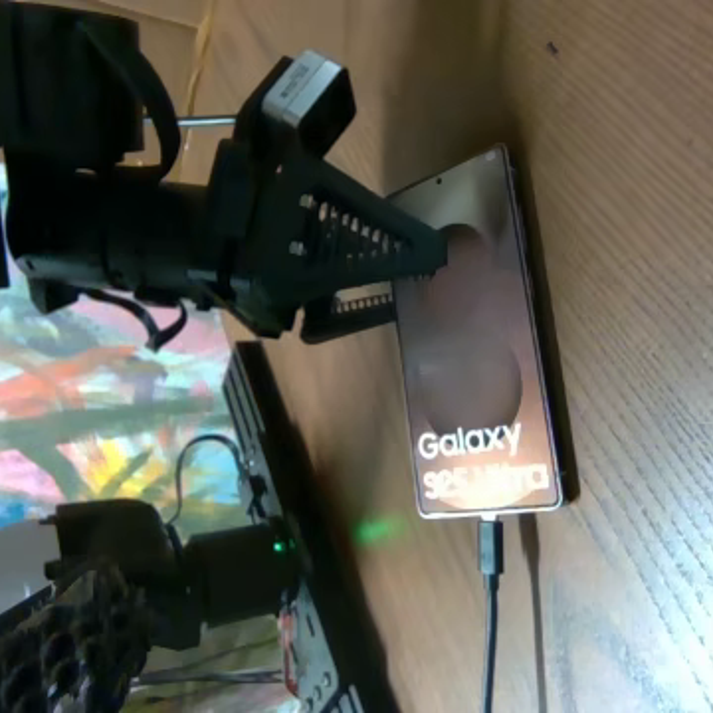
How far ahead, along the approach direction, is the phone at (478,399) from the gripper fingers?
186 millimetres
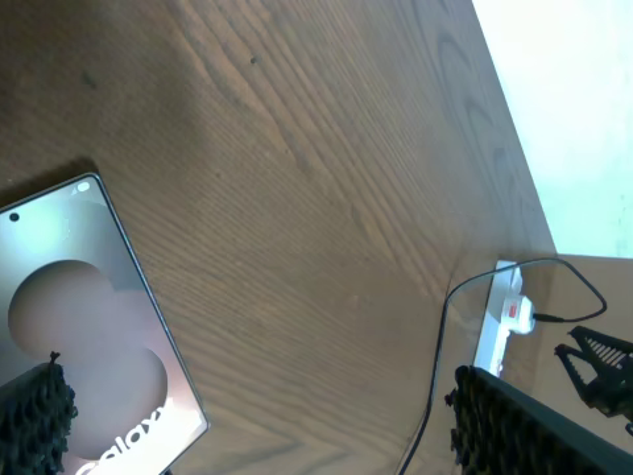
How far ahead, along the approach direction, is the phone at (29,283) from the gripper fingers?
77 millimetres
